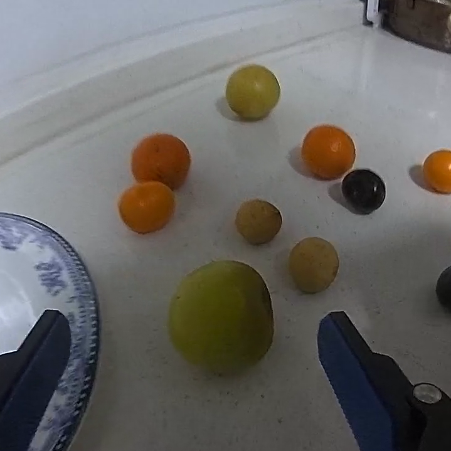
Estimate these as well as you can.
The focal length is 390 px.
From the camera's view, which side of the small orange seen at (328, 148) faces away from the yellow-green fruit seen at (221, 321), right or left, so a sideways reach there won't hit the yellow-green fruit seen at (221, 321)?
Right
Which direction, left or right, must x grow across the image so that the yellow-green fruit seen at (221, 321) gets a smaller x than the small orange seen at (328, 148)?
Right
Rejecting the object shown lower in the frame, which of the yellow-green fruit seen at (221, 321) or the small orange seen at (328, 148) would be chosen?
The small orange
